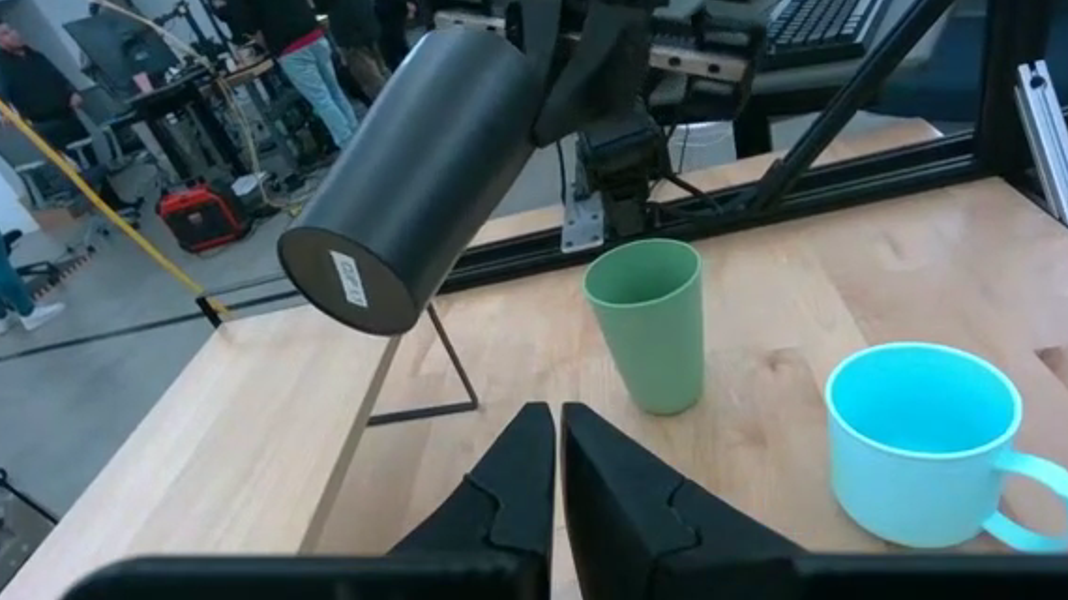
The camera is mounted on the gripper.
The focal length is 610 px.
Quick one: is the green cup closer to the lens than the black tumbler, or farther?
farther
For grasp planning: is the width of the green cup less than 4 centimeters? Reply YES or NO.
NO
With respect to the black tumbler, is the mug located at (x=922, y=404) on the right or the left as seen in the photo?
right
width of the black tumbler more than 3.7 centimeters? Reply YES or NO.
YES
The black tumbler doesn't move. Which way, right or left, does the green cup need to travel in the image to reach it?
left
